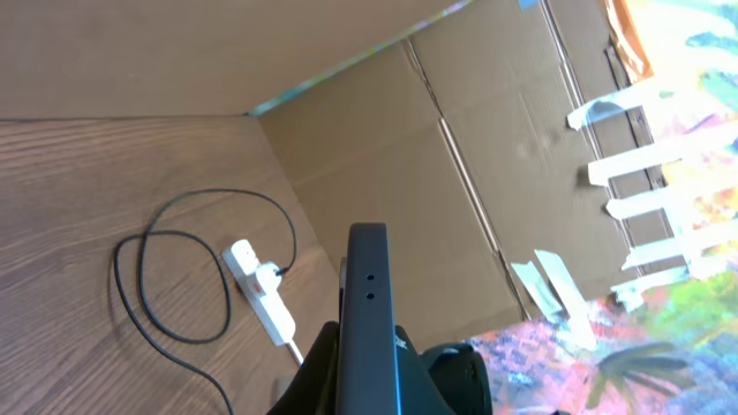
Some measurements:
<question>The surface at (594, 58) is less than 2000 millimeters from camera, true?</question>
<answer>yep</answer>
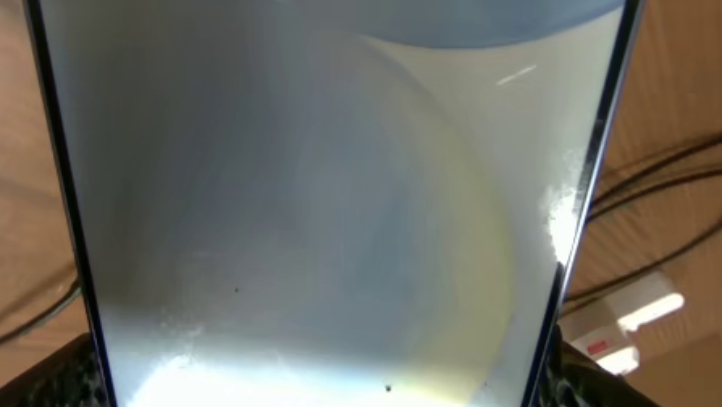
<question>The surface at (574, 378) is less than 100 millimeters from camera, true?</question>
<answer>yep</answer>
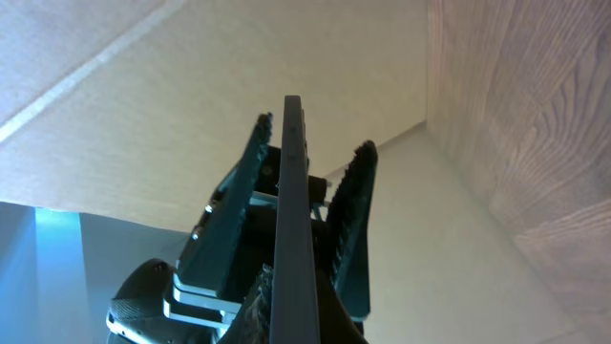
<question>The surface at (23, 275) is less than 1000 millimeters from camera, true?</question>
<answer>nope</answer>
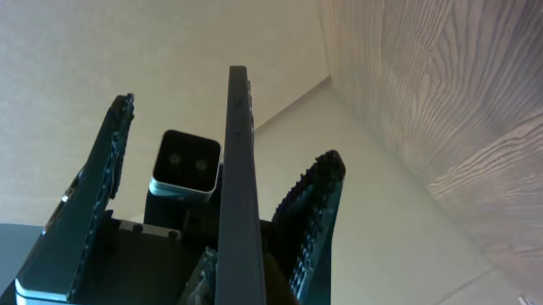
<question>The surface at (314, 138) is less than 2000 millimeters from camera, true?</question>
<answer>yep</answer>
